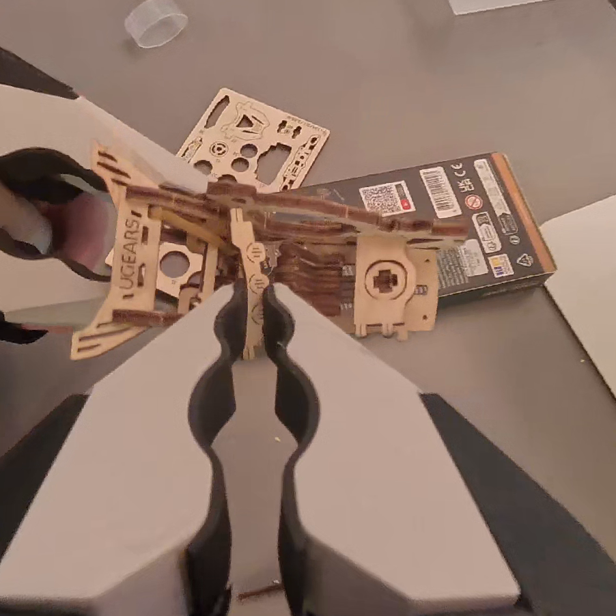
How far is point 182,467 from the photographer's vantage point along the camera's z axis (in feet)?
0.254

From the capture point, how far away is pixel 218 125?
0.408 metres

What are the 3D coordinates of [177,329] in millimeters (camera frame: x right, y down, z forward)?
(-27, 5, 109)

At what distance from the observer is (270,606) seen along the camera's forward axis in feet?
0.952

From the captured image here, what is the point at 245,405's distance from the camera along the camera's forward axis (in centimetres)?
33.3

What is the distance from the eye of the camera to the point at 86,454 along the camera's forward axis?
0.078 m

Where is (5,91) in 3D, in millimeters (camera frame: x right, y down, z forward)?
(-102, -71, 178)

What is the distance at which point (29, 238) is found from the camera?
0.220m

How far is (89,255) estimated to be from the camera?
0.244 m

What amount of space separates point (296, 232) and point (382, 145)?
0.273 m

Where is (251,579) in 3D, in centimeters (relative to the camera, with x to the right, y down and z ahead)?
(-3.4, 15.3, 29.5)

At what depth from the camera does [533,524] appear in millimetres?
74

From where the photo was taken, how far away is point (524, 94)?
443 millimetres
